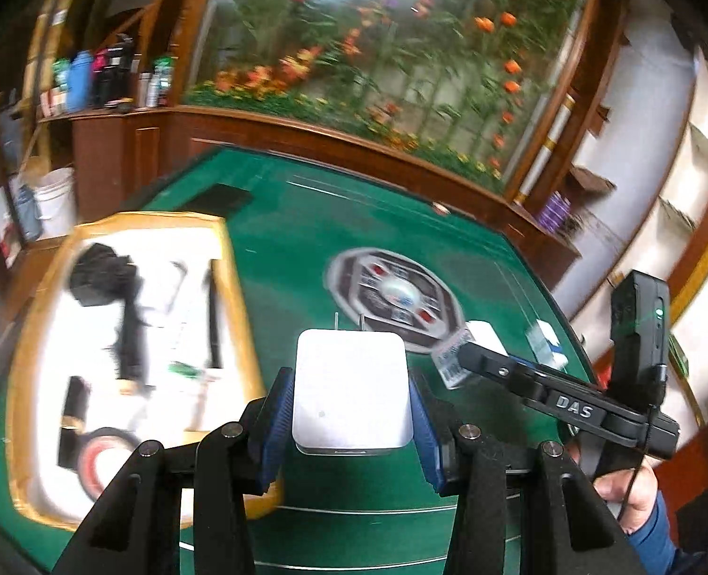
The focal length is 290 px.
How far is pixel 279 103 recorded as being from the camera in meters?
1.112

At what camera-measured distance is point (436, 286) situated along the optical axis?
42.0 cm

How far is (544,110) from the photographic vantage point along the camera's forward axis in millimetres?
1086

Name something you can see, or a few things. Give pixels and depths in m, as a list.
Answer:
- white plug-in charger (350, 389): 0.107 m
- green table (305, 237): 0.406 m
- yellow-rimmed box (228, 275): 0.237 m

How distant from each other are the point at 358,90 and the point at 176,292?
1.291 m

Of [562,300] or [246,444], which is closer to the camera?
[246,444]

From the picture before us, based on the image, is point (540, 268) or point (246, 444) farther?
point (540, 268)

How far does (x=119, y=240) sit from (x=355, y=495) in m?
0.340

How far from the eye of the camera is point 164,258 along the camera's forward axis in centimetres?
24.3

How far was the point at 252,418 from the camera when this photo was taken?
0.080 metres

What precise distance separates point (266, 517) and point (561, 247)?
1804 mm

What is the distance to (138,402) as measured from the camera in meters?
0.141

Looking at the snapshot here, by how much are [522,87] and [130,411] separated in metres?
1.762

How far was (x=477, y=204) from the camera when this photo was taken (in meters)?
1.380

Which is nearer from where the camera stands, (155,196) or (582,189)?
(155,196)

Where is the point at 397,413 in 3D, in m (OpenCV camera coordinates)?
(0.017, 0.049, 0.104)

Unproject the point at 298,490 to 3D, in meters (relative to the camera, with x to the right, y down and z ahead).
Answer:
(-0.038, 0.141, 0.163)

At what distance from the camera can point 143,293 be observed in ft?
0.661
